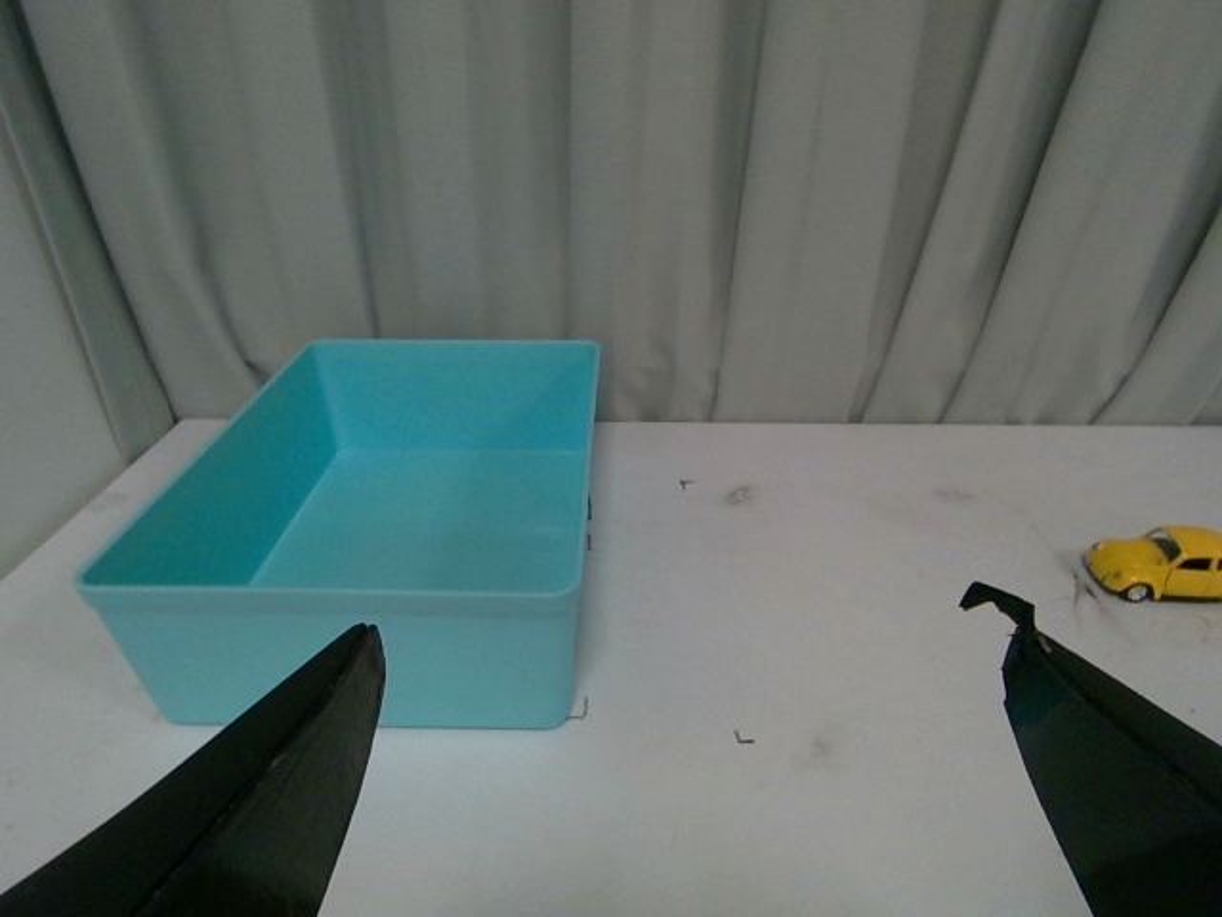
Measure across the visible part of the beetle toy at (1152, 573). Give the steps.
Physical size ≈ 4.6 cm
Edge pixels: (1152, 530), (1152, 600)
Apparent size = 600 - 530 = 70 px
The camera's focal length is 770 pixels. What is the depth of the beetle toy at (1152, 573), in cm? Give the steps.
Depth = focal length * physical size / apparent size = 770 * 4.6 / 70 = 50.6 cm
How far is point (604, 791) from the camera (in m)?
0.38
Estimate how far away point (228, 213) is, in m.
0.59
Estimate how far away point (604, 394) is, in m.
0.67
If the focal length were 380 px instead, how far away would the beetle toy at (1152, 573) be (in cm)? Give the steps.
Depth = focal length * physical size / apparent size = 380 * 4.6 / 70 = 25.0 cm
